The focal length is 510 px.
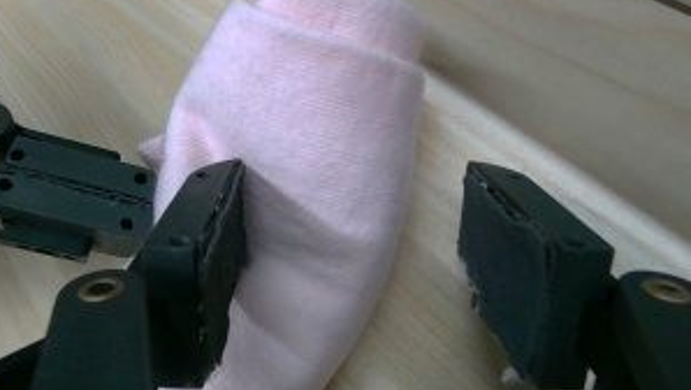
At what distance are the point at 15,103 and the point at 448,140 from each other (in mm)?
153

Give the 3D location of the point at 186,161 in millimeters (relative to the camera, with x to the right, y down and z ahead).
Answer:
(-29, -6, 90)

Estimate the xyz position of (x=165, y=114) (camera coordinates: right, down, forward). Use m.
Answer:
(-0.055, -0.025, 0.150)

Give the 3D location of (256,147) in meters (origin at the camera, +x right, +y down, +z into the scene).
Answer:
(-0.016, -0.008, 0.086)

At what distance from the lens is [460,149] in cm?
12.1

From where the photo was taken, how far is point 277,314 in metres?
0.091

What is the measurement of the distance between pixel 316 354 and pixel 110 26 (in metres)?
0.139

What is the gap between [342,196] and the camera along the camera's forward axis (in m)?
0.093

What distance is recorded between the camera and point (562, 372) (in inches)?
2.91

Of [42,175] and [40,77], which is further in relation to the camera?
[40,77]

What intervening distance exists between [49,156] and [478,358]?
10.7 cm

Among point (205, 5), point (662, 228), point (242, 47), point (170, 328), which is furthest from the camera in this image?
point (205, 5)

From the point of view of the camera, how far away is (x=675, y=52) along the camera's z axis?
0.369 ft

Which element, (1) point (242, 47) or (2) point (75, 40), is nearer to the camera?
(1) point (242, 47)

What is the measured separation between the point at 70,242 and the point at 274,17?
77 millimetres

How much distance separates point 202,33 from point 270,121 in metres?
0.086

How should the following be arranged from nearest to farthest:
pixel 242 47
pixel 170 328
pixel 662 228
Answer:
1. pixel 170 328
2. pixel 242 47
3. pixel 662 228

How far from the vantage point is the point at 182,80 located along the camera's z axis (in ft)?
0.496

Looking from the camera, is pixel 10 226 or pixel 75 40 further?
pixel 75 40

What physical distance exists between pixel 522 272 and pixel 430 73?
0.221 feet

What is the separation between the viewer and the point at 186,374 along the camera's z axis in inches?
2.57

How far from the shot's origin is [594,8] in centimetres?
12.0

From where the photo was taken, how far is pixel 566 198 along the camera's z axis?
0.365ft
